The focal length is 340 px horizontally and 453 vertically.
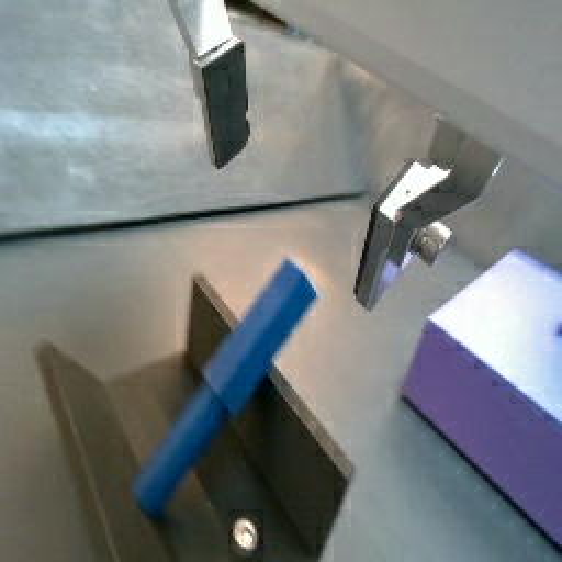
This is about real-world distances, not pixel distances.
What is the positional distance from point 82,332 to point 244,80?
6.19 inches

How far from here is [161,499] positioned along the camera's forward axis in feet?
0.460

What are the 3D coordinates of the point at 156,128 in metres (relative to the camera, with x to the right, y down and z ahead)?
(-0.123, -0.119, 0.357)

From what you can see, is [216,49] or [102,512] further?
[216,49]

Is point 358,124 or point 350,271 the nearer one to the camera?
point 350,271

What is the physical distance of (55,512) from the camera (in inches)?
5.74

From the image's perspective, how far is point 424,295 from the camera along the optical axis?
0.379 meters

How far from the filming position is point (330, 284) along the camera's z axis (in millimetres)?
345

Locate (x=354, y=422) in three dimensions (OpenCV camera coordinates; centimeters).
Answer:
(5.2, 7.0, 22.4)

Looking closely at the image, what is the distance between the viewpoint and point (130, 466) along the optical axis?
0.503ft

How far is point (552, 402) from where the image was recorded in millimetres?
193

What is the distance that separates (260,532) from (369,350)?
162 millimetres

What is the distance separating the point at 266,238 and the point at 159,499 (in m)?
0.265

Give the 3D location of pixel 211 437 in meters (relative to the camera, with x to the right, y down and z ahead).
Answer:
(-0.027, 0.051, 0.147)

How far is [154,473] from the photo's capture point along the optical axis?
0.458 ft

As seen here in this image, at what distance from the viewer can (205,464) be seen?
0.170m

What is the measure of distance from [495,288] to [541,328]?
4.2cm

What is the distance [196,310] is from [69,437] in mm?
85

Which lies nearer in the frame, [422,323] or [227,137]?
[227,137]

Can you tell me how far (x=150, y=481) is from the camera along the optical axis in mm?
139

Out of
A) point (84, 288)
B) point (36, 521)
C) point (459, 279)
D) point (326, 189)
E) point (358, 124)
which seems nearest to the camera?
point (36, 521)

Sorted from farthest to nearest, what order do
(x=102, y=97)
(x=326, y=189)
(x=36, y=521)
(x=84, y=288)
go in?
1. (x=326, y=189)
2. (x=102, y=97)
3. (x=84, y=288)
4. (x=36, y=521)

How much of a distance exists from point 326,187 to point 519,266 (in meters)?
0.259
